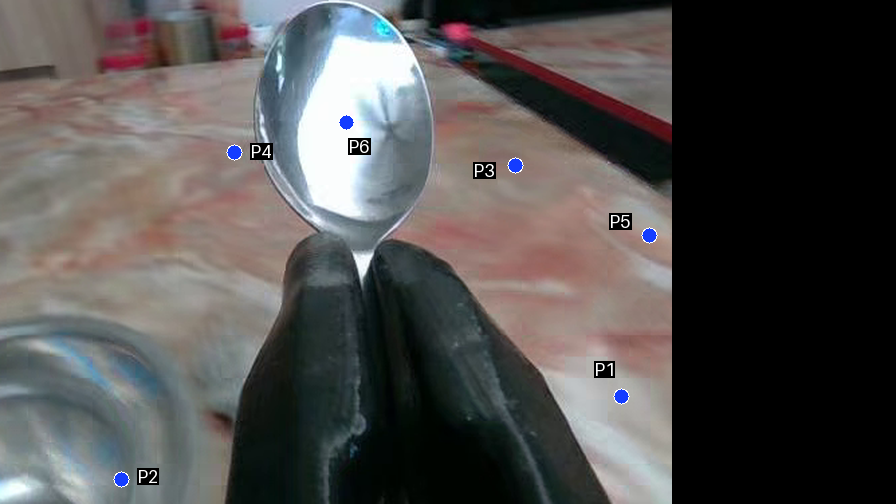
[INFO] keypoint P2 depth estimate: 189 mm
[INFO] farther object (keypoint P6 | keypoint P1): keypoint P1
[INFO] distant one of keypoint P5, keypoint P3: keypoint P3
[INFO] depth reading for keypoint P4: 503 mm
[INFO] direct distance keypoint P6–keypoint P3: 362 mm
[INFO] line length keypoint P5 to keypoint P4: 343 mm
